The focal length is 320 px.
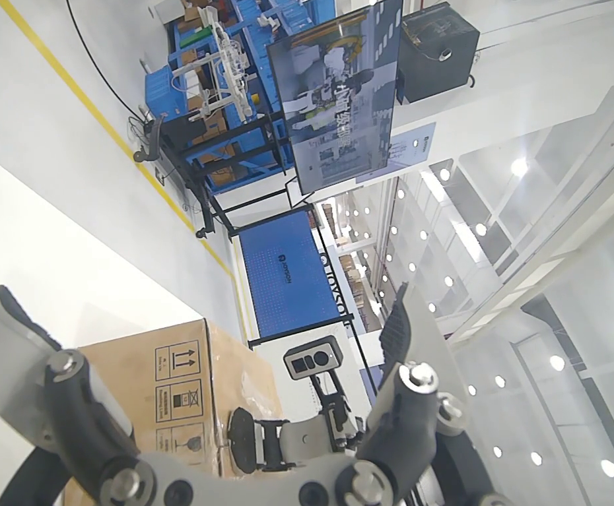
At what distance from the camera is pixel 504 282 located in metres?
5.20

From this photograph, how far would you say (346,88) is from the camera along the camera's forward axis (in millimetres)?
2323

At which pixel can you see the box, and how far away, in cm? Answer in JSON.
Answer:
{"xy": [175, 367], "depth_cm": 28.5}

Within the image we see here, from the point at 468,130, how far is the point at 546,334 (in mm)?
3384

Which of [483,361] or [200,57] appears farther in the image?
[483,361]

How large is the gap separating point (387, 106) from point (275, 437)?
2.68 metres

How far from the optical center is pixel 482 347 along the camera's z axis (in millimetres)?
5997

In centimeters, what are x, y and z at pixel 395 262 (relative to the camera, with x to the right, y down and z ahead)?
(163.5, 18.2, 631.7)

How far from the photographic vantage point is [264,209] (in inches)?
156.87

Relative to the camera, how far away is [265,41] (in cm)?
352.7

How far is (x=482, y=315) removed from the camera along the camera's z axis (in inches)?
214.43

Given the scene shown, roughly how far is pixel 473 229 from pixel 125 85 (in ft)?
16.77

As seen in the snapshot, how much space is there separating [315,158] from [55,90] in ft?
6.27

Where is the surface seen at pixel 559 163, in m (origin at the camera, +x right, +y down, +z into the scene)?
(3.048, -1.084, 4.297)

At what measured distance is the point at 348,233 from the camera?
586.4 cm

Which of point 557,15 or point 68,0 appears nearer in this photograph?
point 68,0

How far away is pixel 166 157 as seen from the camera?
2.56 m

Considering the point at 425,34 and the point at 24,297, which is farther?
the point at 425,34
